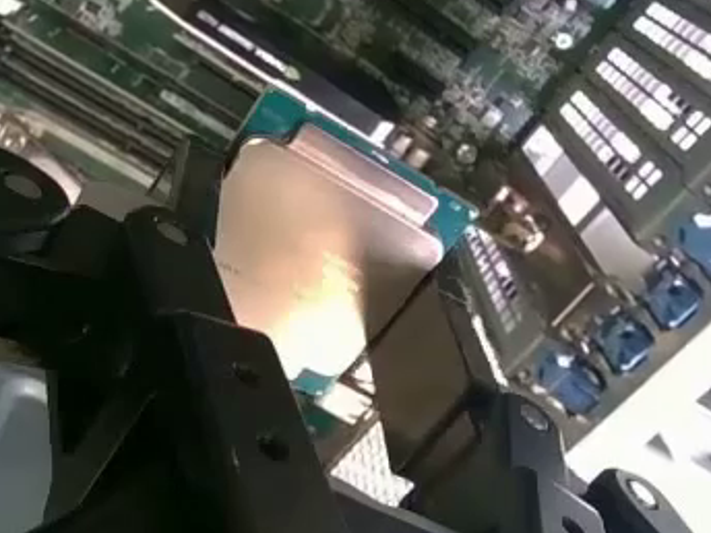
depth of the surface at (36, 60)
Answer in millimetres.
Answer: 318
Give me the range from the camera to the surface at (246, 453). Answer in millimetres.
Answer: 75
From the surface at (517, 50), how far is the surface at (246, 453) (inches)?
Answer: 11.4
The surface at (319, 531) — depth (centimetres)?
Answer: 7.1
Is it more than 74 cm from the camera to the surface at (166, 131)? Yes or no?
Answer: no
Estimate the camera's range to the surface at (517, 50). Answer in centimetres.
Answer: 33.5
